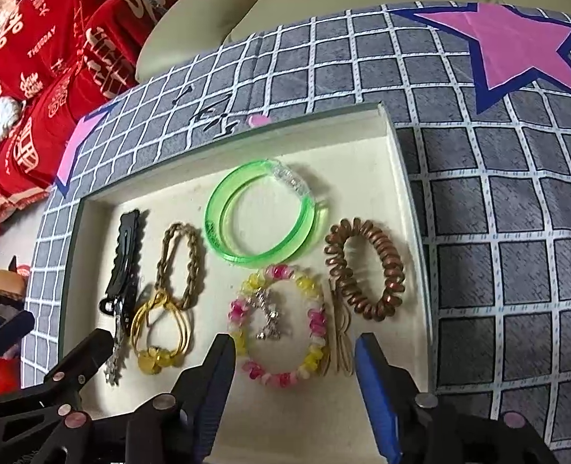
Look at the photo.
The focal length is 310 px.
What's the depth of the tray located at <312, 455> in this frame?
15 cm
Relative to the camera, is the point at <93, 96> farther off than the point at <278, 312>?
yes
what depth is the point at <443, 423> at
6 cm
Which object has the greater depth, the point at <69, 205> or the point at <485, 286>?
the point at <69, 205>
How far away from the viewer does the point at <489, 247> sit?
15 cm
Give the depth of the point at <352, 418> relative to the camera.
15 cm
